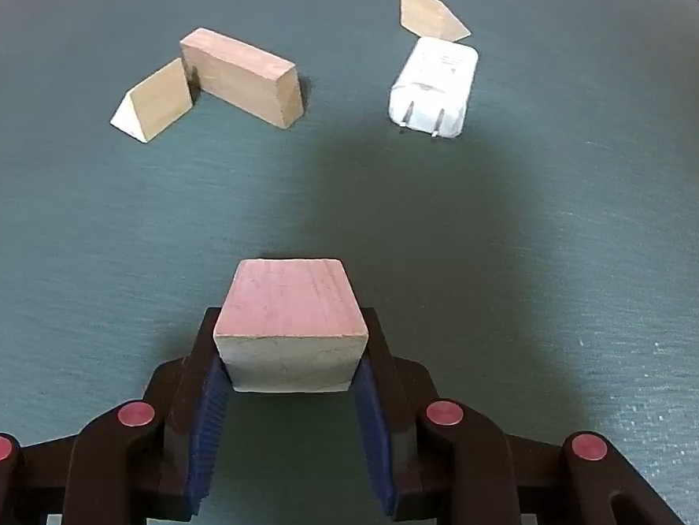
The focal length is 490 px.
Quick check: width of the wooden block, in cm? No need to be exact. Don't use digits.

three centimetres

i need the depth for the wooden block
Report lengths in cm. No need to be exact. Don't use digits.

ten centimetres

